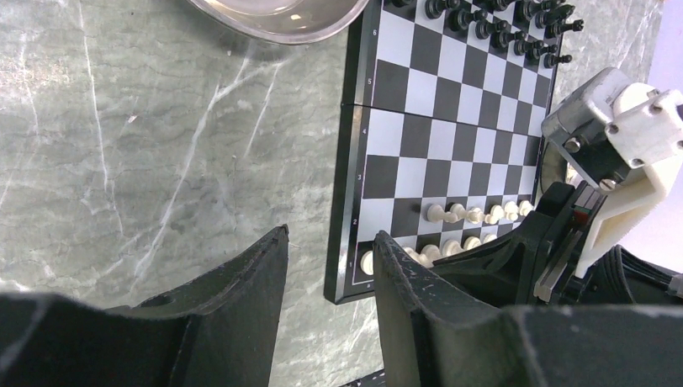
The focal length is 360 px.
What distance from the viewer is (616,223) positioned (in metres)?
0.143

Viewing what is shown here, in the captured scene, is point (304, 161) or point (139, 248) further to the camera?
point (304, 161)

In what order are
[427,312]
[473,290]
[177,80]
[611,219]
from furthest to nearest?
[473,290]
[177,80]
[611,219]
[427,312]

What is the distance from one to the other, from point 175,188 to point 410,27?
0.191m

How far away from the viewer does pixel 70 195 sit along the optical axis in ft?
0.559

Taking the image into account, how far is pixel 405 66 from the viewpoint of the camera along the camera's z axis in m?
0.260

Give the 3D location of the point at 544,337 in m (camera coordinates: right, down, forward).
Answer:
(0.018, 0.013, 0.031)

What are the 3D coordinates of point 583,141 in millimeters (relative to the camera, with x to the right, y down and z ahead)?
(91, -19, 135)

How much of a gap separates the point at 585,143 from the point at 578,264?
0.178 feet

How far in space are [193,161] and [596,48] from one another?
549 millimetres

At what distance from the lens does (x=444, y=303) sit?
75 millimetres

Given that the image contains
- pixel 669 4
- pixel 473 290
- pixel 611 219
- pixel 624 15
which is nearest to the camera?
pixel 611 219

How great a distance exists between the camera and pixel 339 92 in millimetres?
250

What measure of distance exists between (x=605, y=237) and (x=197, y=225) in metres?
0.201

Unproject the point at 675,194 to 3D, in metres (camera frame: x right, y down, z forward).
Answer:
(0.596, 0.002, 0.635)

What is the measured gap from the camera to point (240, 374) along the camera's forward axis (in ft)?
0.257

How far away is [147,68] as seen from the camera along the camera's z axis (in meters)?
0.180

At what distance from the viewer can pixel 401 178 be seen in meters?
0.279

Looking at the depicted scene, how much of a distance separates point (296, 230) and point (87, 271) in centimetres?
11.9

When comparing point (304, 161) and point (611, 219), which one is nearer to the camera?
point (611, 219)

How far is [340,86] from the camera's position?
250 mm

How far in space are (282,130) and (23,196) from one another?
13.1 cm

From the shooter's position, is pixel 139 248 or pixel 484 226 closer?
pixel 139 248
